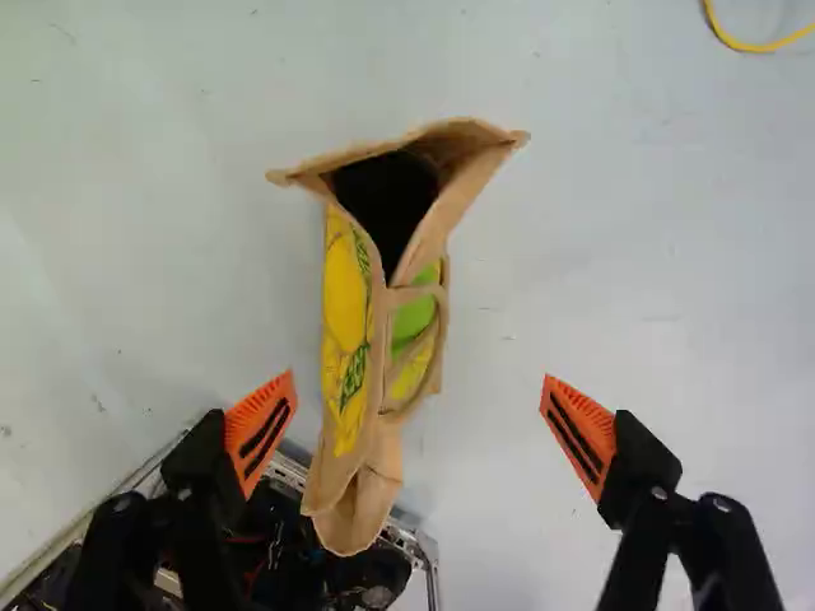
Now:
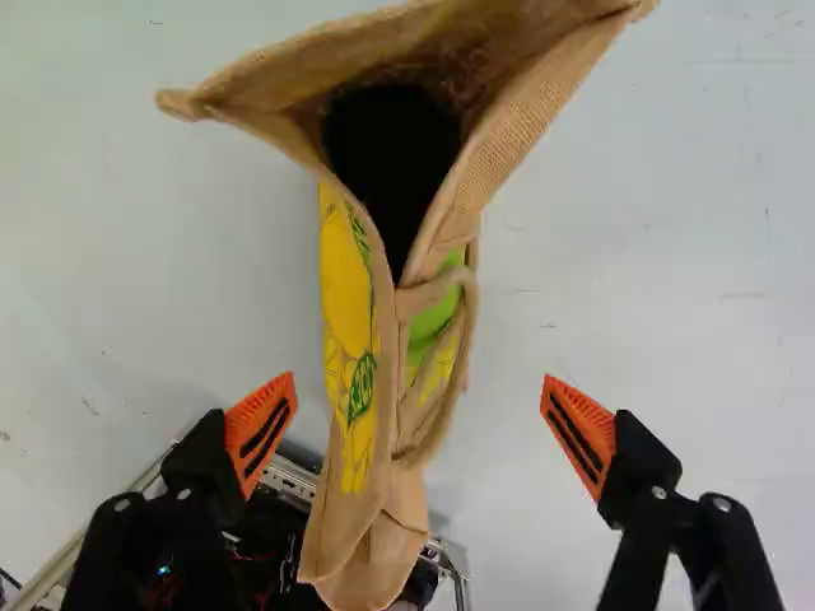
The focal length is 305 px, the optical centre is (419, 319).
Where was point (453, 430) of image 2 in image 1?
[428, 429]
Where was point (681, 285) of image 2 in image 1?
[609, 307]
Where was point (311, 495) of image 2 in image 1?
[299, 484]
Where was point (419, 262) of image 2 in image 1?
[403, 273]
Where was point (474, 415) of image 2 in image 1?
[446, 415]
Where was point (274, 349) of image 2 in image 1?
[275, 352]
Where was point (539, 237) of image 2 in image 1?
[497, 266]
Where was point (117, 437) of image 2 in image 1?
[117, 433]
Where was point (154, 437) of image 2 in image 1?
[153, 433]
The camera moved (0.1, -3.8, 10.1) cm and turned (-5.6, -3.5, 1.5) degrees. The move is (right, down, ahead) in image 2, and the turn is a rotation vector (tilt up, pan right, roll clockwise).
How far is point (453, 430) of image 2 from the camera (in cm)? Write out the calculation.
Same point in image 1: (428, 429)
Lens distortion: small
With the camera's turn undone = (428, 429) rotated by (5.6, 3.5, -1.5) degrees = (449, 396)
Shift in y = 396 - 430 = -34 px
Pixels from centre = 396 - 319 = 77 px
Depth = (focal length × move down - pixels from centre × move ahead) / shift = (305 × (-3.8) - 77 × 10.1) / (-34) = (-1159 - 777.7) / (-34) = -1936.7 / (-34) = 57.0 cm
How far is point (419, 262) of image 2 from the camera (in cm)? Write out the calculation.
Same point in image 1: (403, 273)
Lens distortion: small
With the camera's turn undone = (403, 273) rotated by (5.6, 3.5, -1.5) degrees = (420, 242)
Shift in y = 242 - 262 = -20 px
Pixels from centre = 242 - 319 = -77 px
Depth = (focal length × move down - pixels from centre × move ahead) / shift = (305 × (-3.8) - (-77) × 10.1) / (-20) = (-1159 - (-777.7)) / (-20) = -381.3 / (-20) = 19.1 cm
